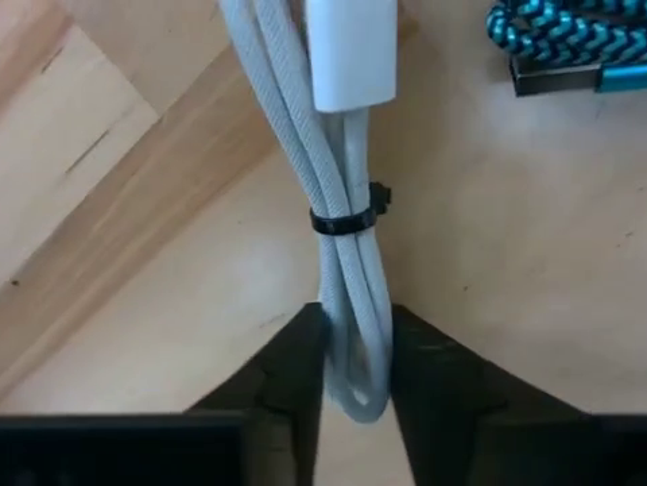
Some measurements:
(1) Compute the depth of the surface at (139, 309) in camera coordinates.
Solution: Estimated at 12.5 centimetres.
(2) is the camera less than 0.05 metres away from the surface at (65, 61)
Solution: Nope.
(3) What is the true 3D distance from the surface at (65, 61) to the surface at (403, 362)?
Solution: That's roughly 10.0 centimetres.
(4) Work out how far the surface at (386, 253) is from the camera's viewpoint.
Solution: Close to 10.6 centimetres.
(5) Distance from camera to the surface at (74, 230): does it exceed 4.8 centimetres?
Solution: Yep.
